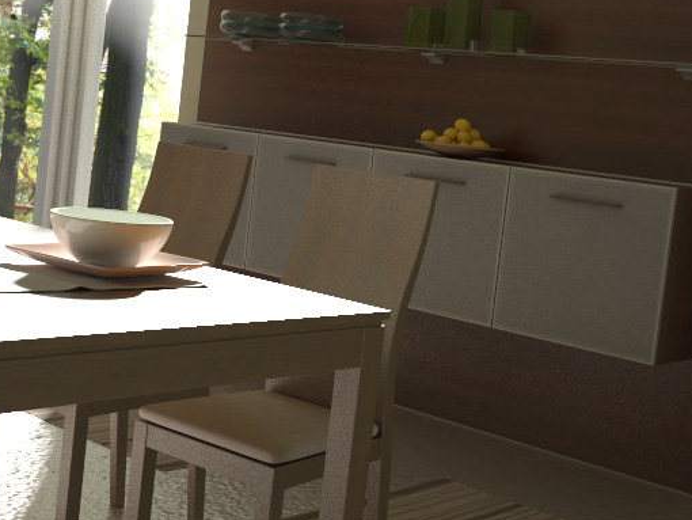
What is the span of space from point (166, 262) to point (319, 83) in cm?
294

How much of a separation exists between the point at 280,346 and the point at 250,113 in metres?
3.54

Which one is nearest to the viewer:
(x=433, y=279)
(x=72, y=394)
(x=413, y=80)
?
(x=72, y=394)

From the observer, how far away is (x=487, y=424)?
4.66m

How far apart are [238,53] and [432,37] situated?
1.25 meters

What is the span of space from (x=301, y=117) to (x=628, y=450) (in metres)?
2.01

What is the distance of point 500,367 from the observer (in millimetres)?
4621

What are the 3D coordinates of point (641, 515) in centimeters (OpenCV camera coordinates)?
(93, 80, 385)

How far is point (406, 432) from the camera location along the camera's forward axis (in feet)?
14.9

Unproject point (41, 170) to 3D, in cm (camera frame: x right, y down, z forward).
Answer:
(-165, -49, 650)

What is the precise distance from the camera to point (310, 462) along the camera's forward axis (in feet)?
8.14

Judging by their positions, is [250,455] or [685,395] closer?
[250,455]

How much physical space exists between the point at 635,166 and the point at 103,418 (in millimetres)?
2065

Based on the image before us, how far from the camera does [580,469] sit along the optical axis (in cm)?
431

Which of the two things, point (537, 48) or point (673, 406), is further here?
point (537, 48)

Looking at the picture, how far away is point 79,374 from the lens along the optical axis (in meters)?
1.72

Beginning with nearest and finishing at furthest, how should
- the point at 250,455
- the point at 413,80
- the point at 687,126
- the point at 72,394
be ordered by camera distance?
the point at 72,394 < the point at 250,455 < the point at 687,126 < the point at 413,80

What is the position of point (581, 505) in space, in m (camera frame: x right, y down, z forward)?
(0.75, 0.78, 3.88)

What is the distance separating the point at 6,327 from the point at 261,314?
0.49m

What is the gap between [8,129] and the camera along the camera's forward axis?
20.7 ft

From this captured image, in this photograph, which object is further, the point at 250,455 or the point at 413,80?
the point at 413,80

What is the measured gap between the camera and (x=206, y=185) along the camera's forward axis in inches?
124

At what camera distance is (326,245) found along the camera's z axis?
2851 millimetres
